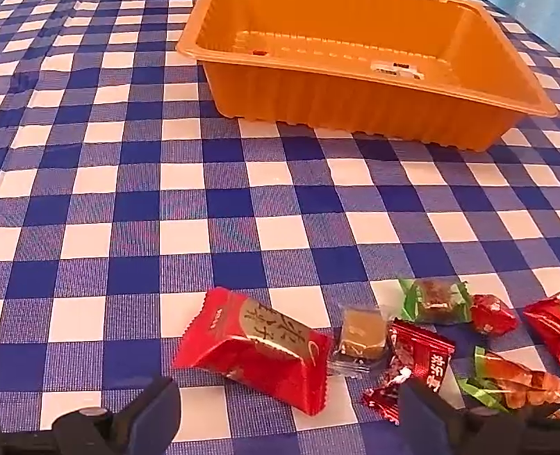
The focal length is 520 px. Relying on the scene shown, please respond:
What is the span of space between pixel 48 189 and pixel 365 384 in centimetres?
22.3

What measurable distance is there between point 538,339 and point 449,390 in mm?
71

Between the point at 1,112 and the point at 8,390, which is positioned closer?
the point at 8,390

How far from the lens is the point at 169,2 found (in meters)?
0.559

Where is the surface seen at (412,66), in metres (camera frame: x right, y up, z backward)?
(0.116, 0.145, -0.436)

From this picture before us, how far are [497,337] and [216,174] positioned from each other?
199mm

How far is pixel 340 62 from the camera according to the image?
18.18 inches

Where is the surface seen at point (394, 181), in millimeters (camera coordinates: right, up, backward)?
(78, 32, -347)

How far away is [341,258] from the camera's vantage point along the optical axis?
11.45 inches

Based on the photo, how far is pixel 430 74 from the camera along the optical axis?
47.1 cm

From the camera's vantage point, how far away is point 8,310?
23.8cm

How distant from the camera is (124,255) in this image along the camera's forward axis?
27.5cm

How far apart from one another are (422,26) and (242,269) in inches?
13.64

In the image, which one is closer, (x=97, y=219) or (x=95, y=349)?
(x=95, y=349)

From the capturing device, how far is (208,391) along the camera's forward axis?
22.2 cm

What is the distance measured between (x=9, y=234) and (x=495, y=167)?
0.346 metres

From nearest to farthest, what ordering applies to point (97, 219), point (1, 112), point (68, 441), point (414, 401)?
point (68, 441) < point (414, 401) < point (97, 219) < point (1, 112)

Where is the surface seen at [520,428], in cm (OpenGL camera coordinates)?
(4.5, -3.7, -8.5)

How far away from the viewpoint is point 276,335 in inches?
8.31

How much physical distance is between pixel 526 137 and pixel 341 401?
317 mm

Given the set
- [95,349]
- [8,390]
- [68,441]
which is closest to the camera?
[68,441]

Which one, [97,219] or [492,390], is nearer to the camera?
[492,390]

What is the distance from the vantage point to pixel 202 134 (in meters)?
0.364
